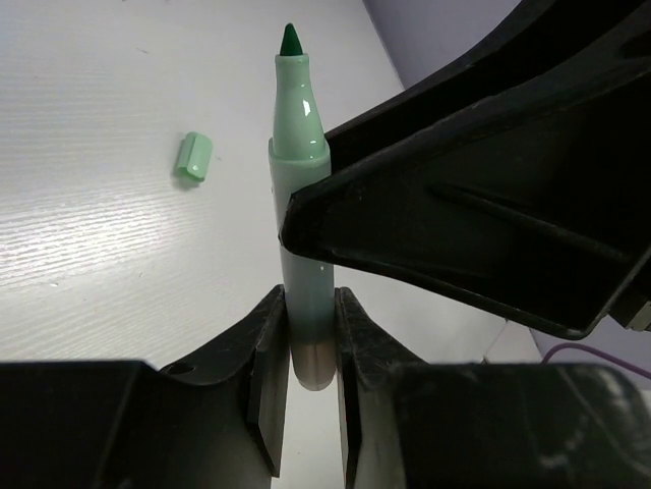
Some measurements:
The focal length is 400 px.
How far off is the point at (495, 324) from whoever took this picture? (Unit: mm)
Somewhere near 641mm.

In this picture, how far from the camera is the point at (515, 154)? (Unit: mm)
It's roughly 79mm from the lens.

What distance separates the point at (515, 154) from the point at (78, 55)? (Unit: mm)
Approximately 337mm.

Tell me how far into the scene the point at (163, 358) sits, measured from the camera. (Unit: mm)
About 268mm.

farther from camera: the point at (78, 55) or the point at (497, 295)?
The point at (78, 55) is further away.

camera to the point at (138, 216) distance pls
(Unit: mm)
Maybe 288mm.

